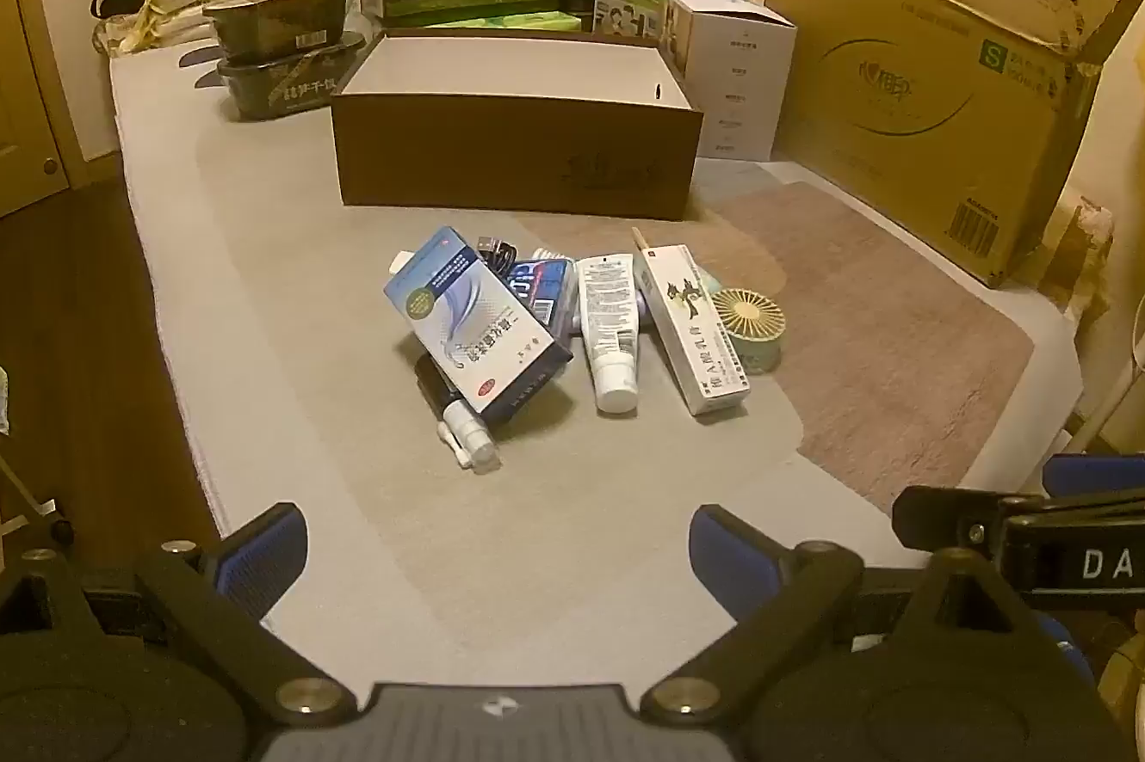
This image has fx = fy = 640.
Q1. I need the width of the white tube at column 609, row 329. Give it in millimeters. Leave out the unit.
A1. 39

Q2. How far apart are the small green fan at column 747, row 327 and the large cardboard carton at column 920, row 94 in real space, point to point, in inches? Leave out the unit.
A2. 15

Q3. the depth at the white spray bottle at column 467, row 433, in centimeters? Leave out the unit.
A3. 39

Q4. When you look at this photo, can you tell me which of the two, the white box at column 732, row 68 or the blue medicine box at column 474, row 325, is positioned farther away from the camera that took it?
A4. white box

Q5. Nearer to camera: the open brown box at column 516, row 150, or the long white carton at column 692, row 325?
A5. long white carton

